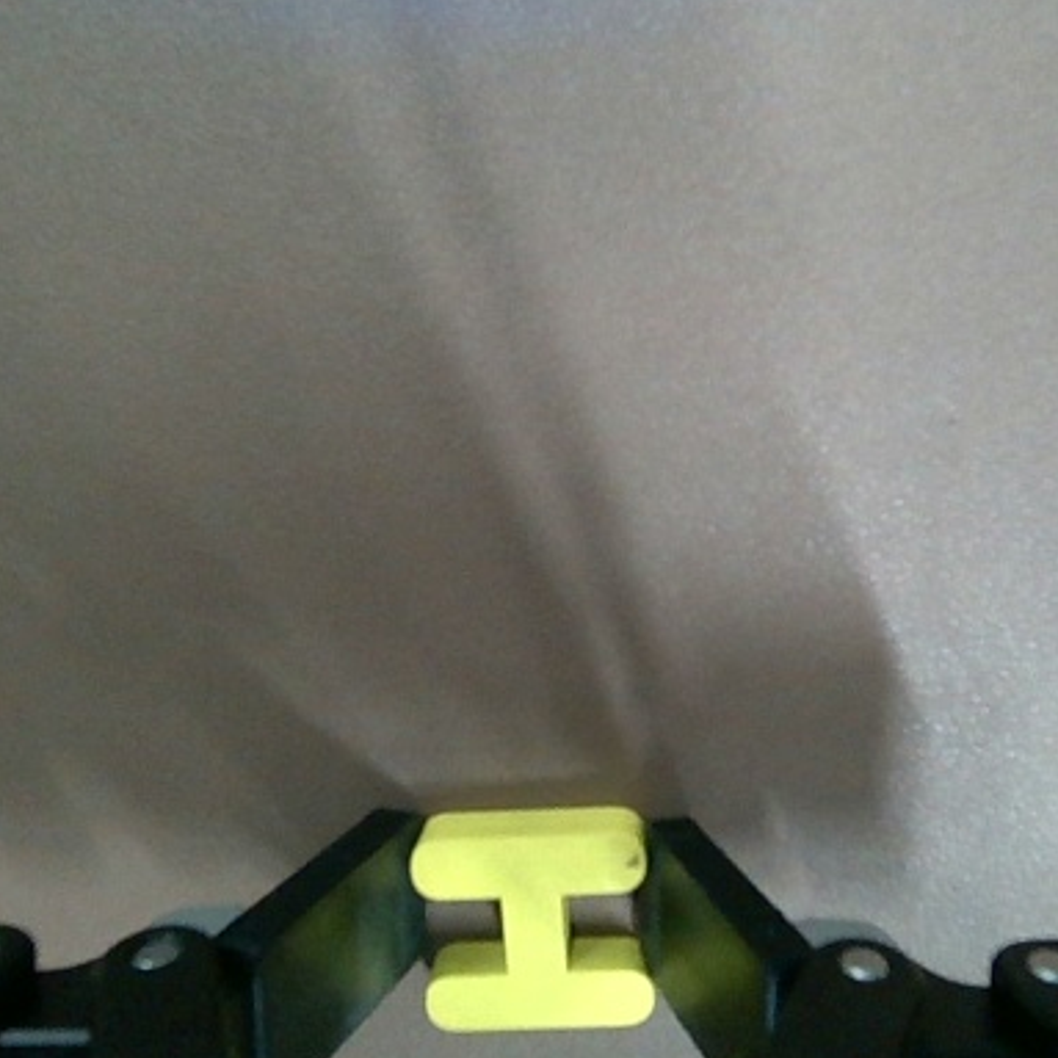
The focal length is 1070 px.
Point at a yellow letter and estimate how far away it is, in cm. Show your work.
Location: (531, 918)
Edges: (526, 811), (536, 1029)
Apparent size = √((536 − 526)² + (1029 − 811)²) = 218 px
Physical size ≈ 3.0 cm
Depth = focal length × physical size ÷ apparent size = 1070 × 3.0 ÷ 218 = 14.7 cm
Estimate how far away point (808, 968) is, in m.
0.109
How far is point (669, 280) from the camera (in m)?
0.132
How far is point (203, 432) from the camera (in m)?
0.137
